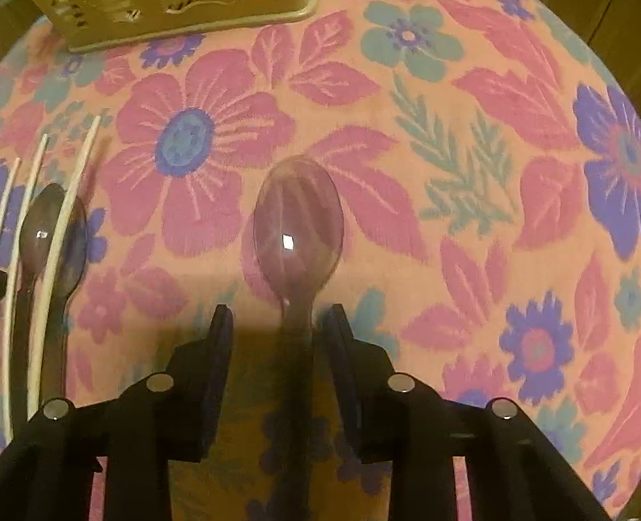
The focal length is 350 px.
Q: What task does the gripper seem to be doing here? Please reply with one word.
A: Grasping
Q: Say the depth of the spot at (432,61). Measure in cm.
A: 15.7 cm
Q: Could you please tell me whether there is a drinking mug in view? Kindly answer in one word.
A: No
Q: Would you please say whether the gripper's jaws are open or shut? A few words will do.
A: Open, with jaws apart
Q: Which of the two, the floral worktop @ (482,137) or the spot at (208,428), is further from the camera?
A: the floral worktop @ (482,137)
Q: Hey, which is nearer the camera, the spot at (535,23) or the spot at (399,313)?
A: the spot at (399,313)
